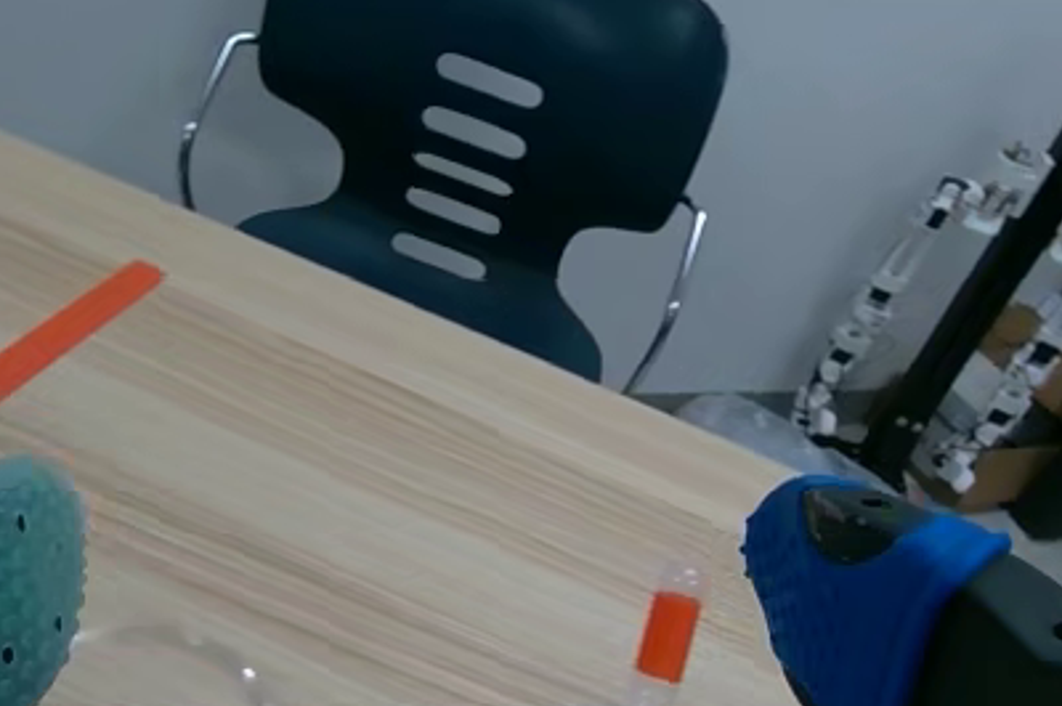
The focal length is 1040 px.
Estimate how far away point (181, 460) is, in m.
0.419
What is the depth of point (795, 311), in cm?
181.3
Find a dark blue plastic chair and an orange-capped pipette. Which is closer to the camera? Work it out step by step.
Dark blue plastic chair: pixel (471, 104), depth ~ 105.2 cm
Orange-capped pipette: pixel (665, 643), depth ~ 25.3 cm
Compare the depths: 25.3 < 105.2
Answer: orange-capped pipette
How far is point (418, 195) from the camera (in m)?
1.146
